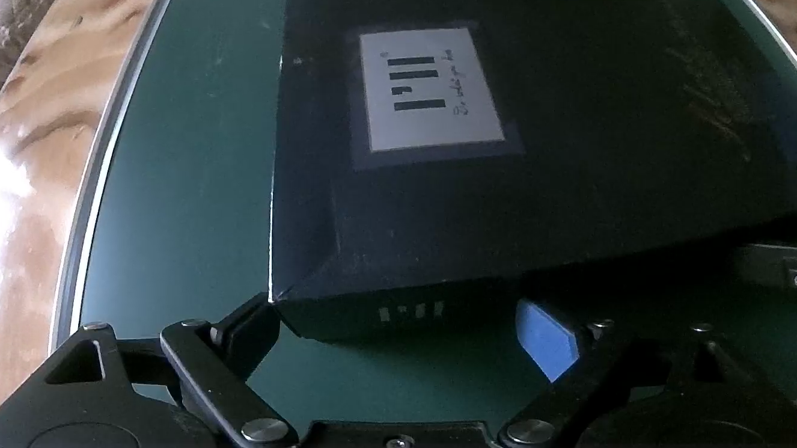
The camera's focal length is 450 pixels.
Considering the gripper fingers open to 2 centimeters, is the white label narrow enough to fit between them?
No.
From the white label at (432, 90), in which camera directions and by how much does the flat dark cardboard box at (507, 141) lie? Left/right, up/down, forward/back please. Answer in centimeters.
Right 2.5 centimeters, down 2.0 centimeters, back 1.3 centimeters.
